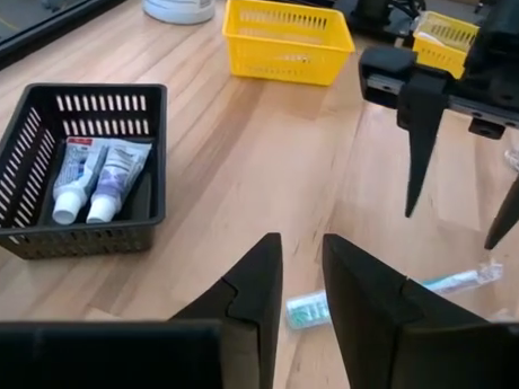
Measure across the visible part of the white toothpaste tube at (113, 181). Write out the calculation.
Actual span ≈ 2.5 cm
Edges: (99, 177), (131, 187)
Apparent span = √((131 − 99)² + (187 − 177)²) = 34 px
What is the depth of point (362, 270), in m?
0.079
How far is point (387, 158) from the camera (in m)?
0.384
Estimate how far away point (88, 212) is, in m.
0.278
